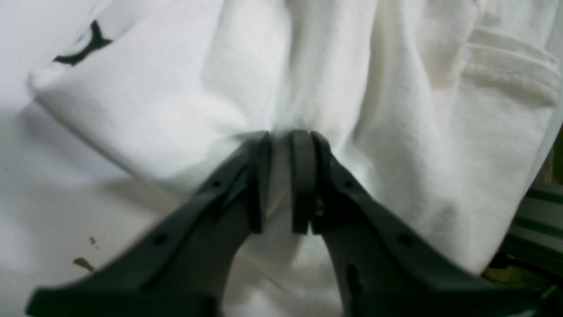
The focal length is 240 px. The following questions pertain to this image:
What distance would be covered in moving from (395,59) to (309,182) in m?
0.093

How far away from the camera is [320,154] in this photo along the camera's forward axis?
0.094 meters

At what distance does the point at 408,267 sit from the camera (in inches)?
2.08

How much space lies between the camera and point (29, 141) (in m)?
0.093

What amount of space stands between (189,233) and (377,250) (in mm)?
49

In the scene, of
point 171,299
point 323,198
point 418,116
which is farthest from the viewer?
point 418,116

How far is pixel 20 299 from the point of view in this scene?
0.317 feet

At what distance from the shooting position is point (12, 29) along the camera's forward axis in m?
0.086

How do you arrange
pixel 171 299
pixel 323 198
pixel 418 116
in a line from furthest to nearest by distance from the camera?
pixel 418 116 → pixel 323 198 → pixel 171 299

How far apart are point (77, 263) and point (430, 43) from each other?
0.706ft

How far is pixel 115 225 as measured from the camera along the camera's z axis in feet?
0.344

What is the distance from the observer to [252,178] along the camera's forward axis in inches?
3.44

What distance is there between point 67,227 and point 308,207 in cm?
10.2

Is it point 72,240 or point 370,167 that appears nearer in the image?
point 72,240

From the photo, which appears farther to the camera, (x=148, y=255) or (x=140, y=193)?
(x=140, y=193)

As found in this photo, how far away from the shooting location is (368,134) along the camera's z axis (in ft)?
0.443

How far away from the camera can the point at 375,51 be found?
0.133 meters

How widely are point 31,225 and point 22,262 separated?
16mm

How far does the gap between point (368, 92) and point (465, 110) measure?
0.262ft

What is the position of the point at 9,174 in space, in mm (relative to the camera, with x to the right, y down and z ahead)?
(-110, 5, 92)

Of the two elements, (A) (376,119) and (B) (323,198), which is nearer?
(B) (323,198)

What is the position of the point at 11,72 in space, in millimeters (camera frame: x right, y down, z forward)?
(-104, -33, 87)

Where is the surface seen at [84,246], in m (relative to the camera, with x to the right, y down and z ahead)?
(-0.087, 0.037, 0.101)
